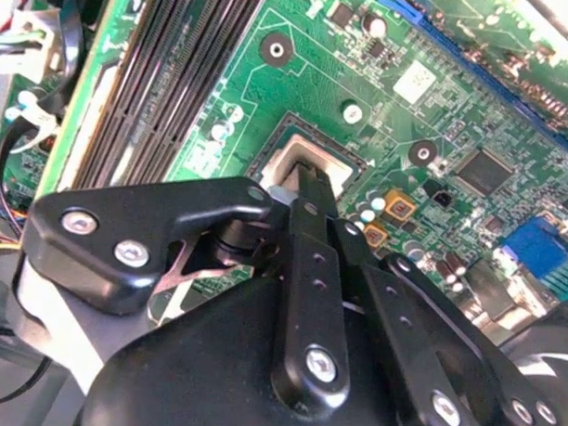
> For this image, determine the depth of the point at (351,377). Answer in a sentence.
Measured from the camera, the point at (351,377) is 72 millimeters away.
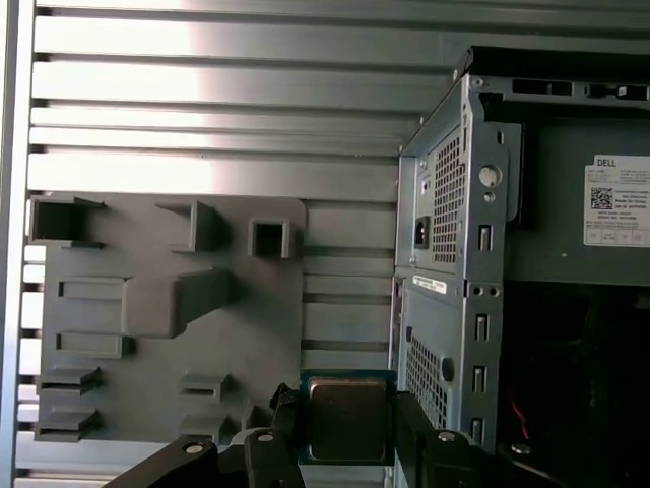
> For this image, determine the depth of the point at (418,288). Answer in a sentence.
Measured from the camera, the point at (418,288) is 249 millimeters away.
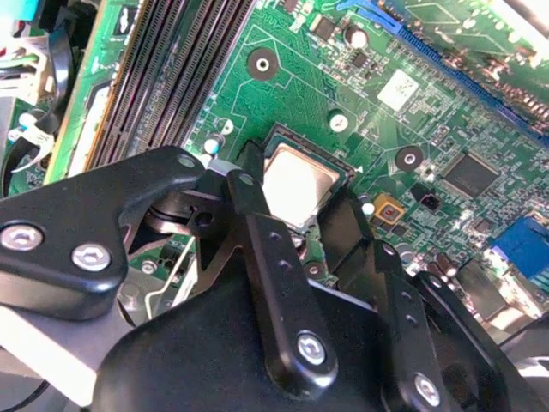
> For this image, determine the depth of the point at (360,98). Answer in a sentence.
Measured from the camera, the point at (360,98) is 138 millimeters away.
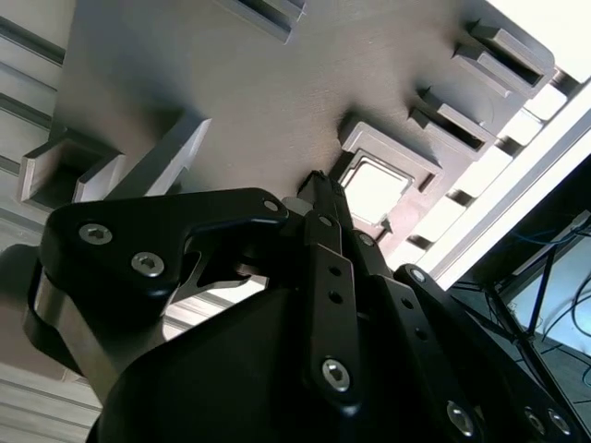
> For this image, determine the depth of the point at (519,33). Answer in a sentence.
Measured from the camera, the point at (519,33) is 176 millimeters away.
